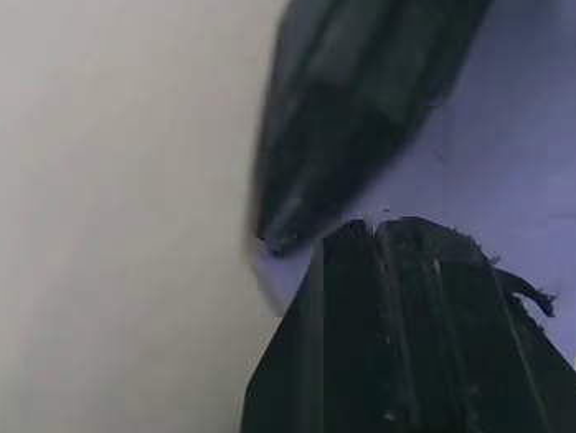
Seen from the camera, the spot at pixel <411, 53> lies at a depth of 0.099 meters.
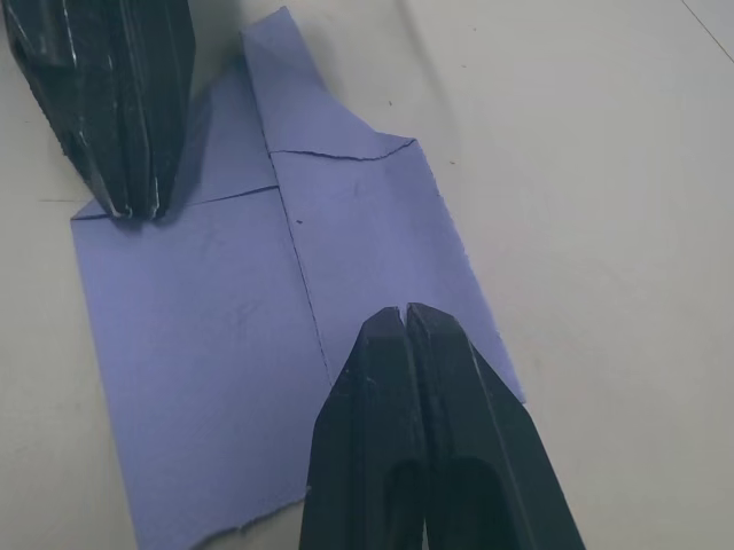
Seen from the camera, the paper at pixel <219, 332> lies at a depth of 0.101 meters.
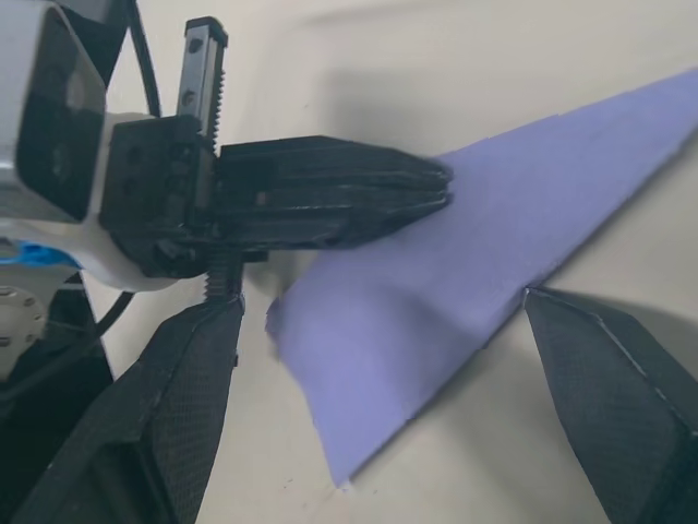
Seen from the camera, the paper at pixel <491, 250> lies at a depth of 0.104 meters.
